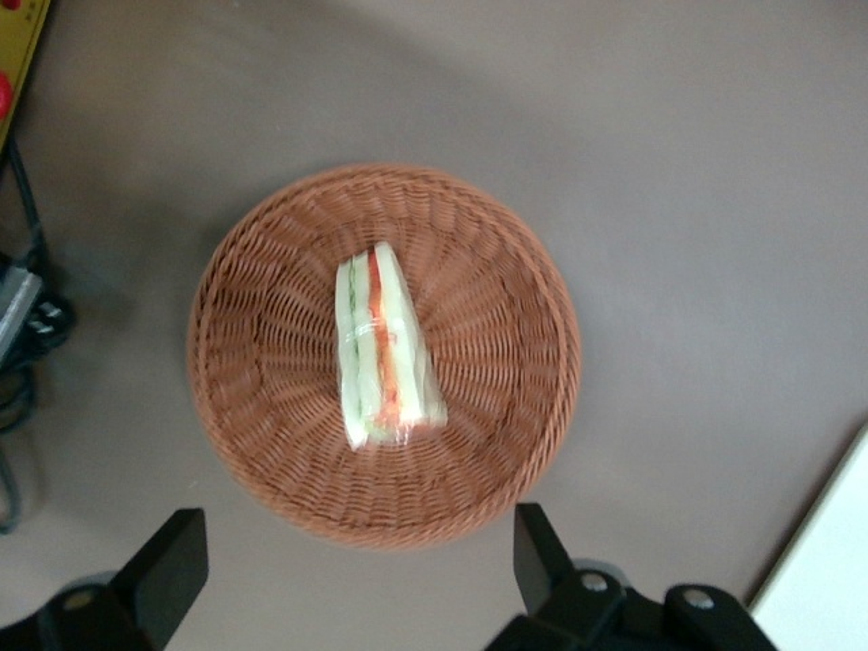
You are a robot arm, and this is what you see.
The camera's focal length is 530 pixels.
1. Could a hand that only just wraps around the round reddish-brown woven wicker basket at pixel (495, 312) manage to wrap around the triangular white-bread sandwich?
Yes.
2. At the same range, which of the triangular white-bread sandwich or the round reddish-brown woven wicker basket at pixel (495, 312) would return more points to a depth camera?
The round reddish-brown woven wicker basket.
